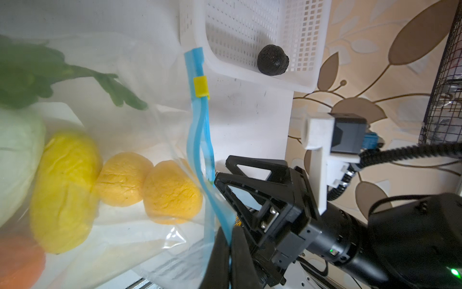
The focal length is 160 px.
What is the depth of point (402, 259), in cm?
12.9
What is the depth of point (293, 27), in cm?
39.8
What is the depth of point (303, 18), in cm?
38.3
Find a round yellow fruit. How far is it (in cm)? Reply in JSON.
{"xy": [117, 187], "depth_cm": 14.4}
